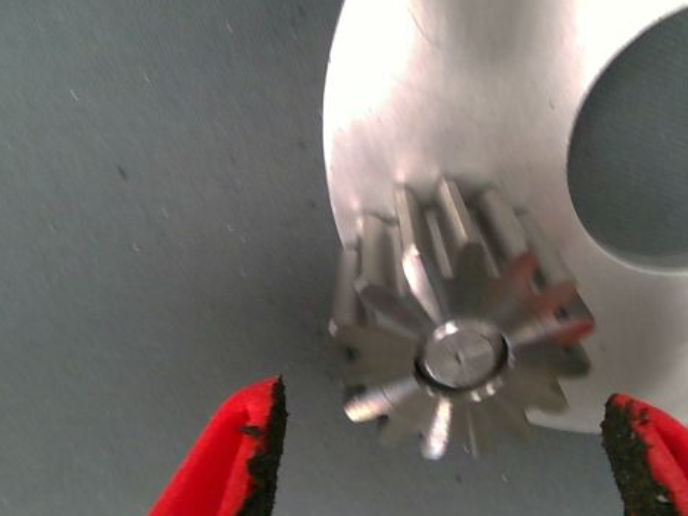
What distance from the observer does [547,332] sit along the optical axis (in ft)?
0.292

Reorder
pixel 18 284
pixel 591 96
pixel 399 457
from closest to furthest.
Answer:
pixel 591 96, pixel 18 284, pixel 399 457

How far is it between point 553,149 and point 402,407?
0.180 feet

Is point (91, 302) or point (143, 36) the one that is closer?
point (143, 36)

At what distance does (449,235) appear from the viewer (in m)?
0.094

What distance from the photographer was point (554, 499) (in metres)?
0.157

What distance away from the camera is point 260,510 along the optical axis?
0.073 m

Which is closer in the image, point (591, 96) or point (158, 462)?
point (591, 96)

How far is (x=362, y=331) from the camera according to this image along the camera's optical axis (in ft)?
0.300

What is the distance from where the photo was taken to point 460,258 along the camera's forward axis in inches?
3.43

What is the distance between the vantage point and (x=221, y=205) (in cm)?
11.8

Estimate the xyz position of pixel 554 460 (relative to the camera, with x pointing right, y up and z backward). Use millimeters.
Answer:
(57, -55, -150)

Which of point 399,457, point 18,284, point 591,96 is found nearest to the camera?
point 591,96

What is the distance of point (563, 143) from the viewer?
104 millimetres

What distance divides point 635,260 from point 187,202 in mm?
94

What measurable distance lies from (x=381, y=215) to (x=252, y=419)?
0.046m

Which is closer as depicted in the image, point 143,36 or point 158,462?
point 143,36

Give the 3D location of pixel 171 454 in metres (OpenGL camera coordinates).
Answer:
(-0.044, -0.051, -0.150)

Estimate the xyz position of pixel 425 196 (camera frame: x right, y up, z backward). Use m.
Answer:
(0.016, 0.012, -0.109)

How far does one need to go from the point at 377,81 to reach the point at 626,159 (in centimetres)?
5.2

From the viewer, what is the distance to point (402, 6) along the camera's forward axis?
0.093 metres

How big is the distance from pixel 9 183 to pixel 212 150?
0.133 ft

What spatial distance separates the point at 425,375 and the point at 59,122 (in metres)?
0.082
